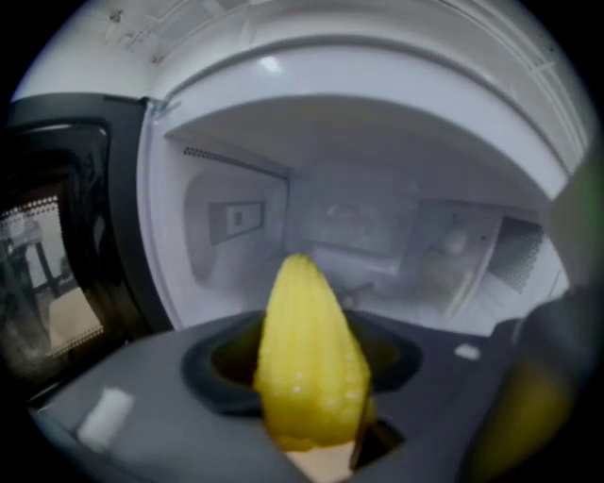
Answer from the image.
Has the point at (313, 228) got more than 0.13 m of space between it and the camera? Yes
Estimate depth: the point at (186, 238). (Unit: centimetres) It's roughly 10.2 cm from the lens.
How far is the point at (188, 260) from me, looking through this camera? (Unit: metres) The depth is 0.106 m.
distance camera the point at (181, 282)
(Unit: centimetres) 9.8 cm.
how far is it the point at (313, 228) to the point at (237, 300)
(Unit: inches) Close to 8.1 in.
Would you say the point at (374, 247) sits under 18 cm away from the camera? No
